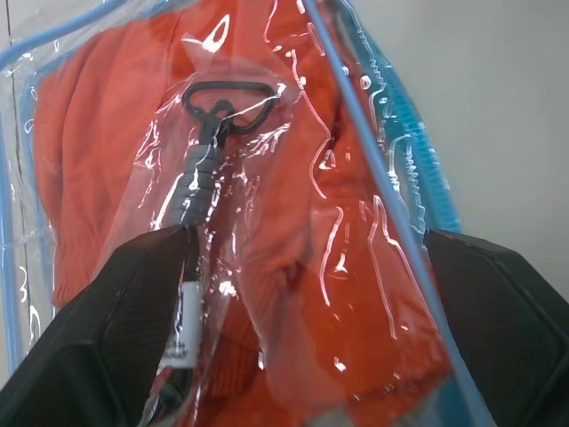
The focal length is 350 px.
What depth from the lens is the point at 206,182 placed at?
129mm

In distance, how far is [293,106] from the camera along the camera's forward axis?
0.453ft

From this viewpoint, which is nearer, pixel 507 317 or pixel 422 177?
pixel 507 317

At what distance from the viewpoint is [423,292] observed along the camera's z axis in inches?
3.96

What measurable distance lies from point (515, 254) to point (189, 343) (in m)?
0.089

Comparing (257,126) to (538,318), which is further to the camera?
(257,126)

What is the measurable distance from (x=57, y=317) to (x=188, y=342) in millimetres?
50

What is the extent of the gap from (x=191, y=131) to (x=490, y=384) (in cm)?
12.9

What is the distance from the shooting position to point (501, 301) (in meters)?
0.068

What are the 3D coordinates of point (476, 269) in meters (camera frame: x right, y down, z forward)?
(0.042, 0.012, 0.077)

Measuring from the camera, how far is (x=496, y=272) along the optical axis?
0.231 ft

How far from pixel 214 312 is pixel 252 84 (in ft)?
0.296

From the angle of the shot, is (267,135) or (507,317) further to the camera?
(267,135)

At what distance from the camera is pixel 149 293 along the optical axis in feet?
0.235

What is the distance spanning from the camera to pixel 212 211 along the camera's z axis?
0.129m

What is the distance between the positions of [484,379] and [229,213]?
0.092 m

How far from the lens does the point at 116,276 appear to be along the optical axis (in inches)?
2.59

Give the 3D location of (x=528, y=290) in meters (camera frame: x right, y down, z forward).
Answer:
(0.045, 0.014, 0.064)

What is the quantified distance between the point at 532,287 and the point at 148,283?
7.4 centimetres

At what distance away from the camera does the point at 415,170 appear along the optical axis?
0.113 m

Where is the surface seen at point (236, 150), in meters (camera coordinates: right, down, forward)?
(-0.018, -0.025, 0.138)
